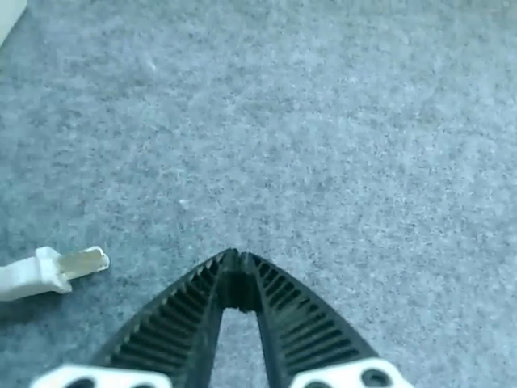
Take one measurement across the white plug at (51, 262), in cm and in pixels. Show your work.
Real size ≈ 1.7 cm
Edges: (49, 246), (56, 292)
Apparent size = √((56 - 49)² + (292 - 246)²) = 47 px
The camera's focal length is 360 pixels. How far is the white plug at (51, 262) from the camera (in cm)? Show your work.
Depth = focal length × real size / apparent size = 360 × 1.7 / 47 = 13.0 cm
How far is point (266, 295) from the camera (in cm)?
10.3
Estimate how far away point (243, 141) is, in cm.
17.1
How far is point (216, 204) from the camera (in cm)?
15.8
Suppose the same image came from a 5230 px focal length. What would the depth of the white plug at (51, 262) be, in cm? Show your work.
Depth = focal length × real size / apparent size = 5230 × 1.7 / 47 = 189.2 cm
